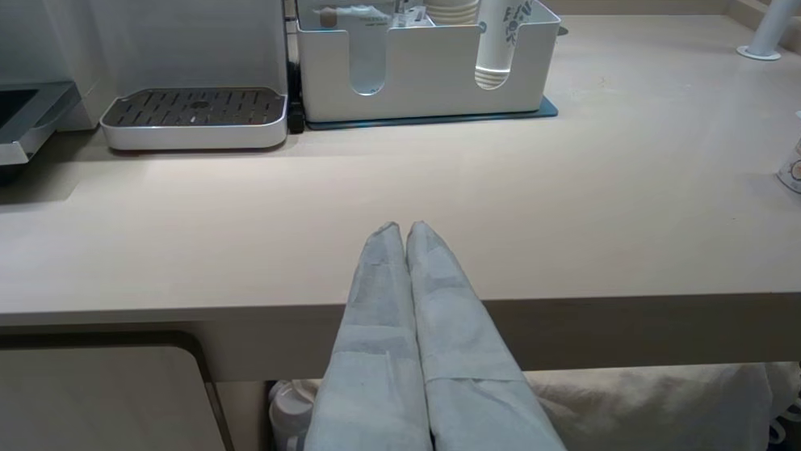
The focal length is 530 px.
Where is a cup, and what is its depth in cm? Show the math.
Pixel: (500, 44)
Edge pixels: (478, 17), (520, 23)
Span in the image = √((520 - 478)² + (23 - 17)²) = 42 px
True span ≈ 4.5 cm
Depth = focal length · true span / span in the image = 530 · 4.5 / 42 = 56.8 cm
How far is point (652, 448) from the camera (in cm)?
73.1
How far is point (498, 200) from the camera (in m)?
0.49
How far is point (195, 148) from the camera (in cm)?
54.3
